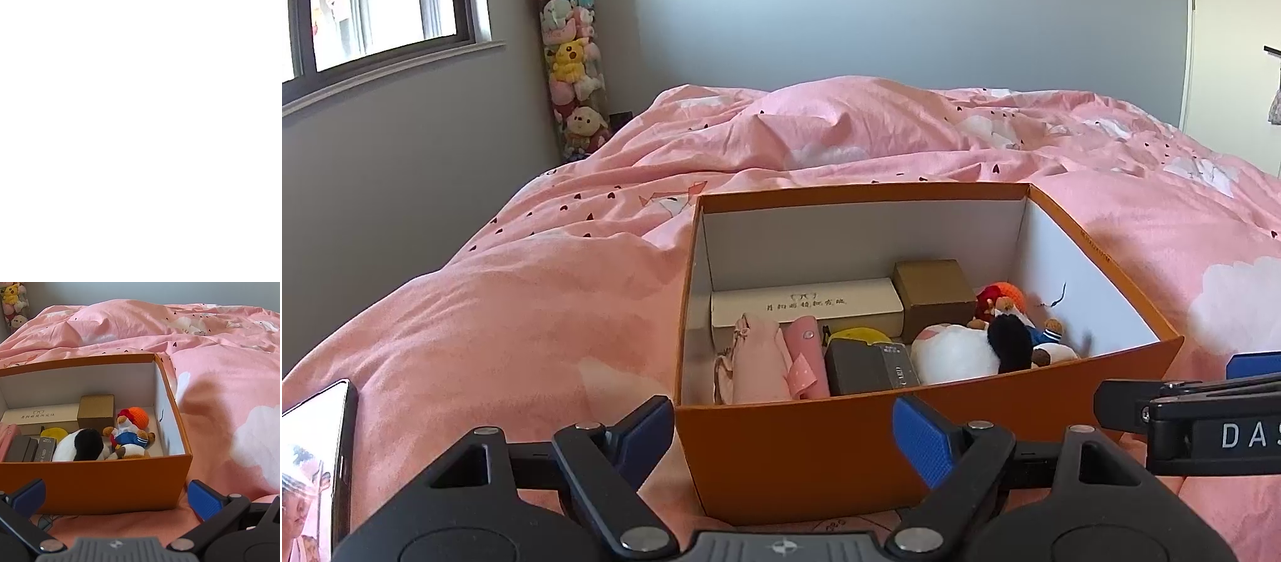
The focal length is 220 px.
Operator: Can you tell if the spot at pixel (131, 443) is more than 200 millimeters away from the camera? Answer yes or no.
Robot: yes
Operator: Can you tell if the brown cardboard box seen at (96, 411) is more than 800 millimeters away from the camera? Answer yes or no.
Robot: no
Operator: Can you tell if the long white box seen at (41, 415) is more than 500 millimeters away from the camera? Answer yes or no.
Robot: no
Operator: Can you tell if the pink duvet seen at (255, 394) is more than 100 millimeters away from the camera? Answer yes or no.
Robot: yes
